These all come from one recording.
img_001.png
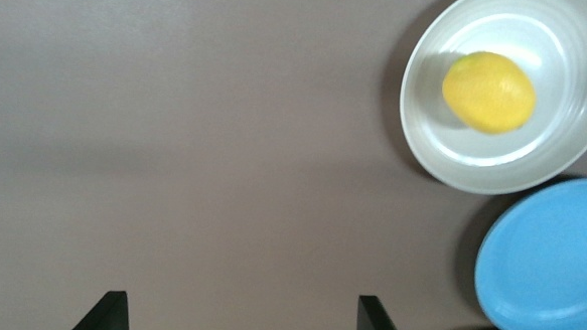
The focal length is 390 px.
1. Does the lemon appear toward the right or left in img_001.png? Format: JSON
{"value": "right"}
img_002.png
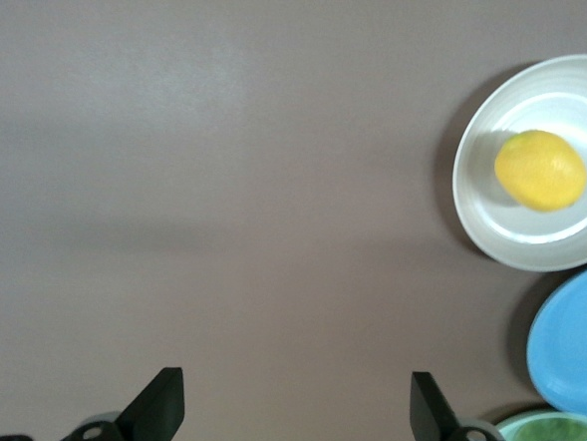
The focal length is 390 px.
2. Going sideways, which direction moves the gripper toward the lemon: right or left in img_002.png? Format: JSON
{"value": "right"}
